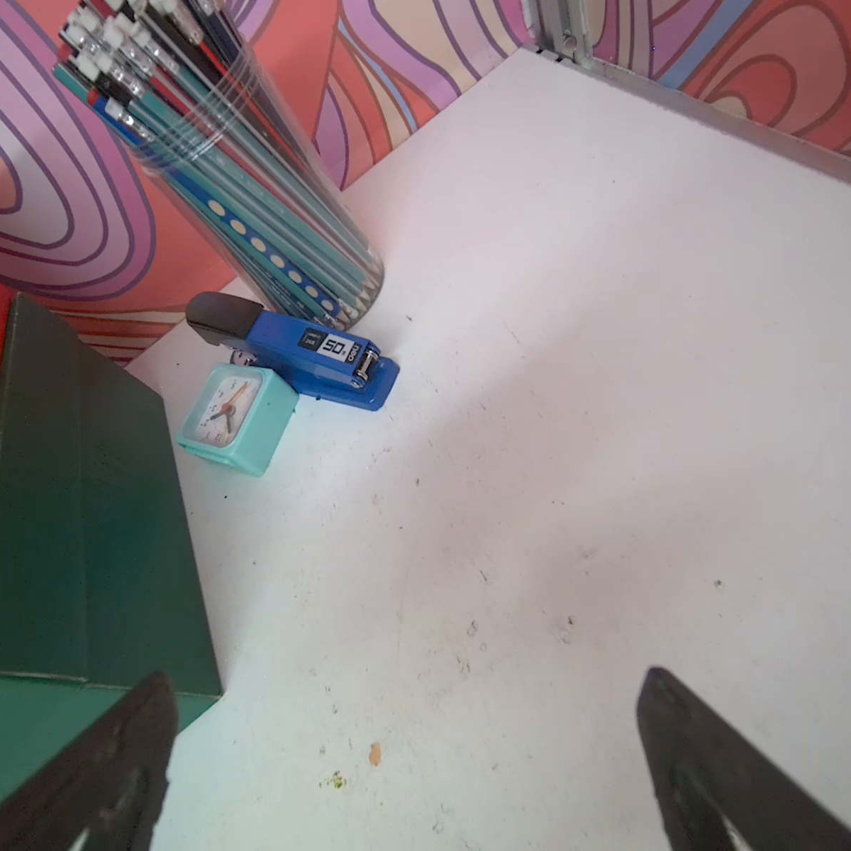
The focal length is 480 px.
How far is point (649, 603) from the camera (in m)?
0.186
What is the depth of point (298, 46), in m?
0.382
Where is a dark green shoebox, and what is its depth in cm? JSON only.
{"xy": [86, 613], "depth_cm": 20.6}
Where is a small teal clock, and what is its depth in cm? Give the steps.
Pixel: (242, 412)
Edge pixels: (217, 462), (261, 368)
Size in the image = √((261 − 217)² + (462 − 368)²) = 104 px
Actual size ≈ 6.1 cm
Distance = focal length × actual size ÷ size in the image = 480 × 6.1 ÷ 104 = 28.2 cm
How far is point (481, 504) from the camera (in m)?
0.234
